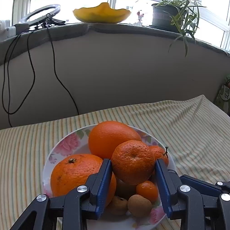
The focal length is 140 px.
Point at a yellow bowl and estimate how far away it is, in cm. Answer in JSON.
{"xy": [102, 14], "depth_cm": 27.9}
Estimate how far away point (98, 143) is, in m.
0.16
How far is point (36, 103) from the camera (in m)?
0.34
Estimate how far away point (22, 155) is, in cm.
18.6
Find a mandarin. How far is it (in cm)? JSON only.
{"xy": [133, 165], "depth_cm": 10.4}
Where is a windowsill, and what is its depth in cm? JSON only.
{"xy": [113, 29], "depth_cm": 31.8}
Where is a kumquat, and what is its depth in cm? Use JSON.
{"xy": [147, 190], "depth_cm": 14.7}
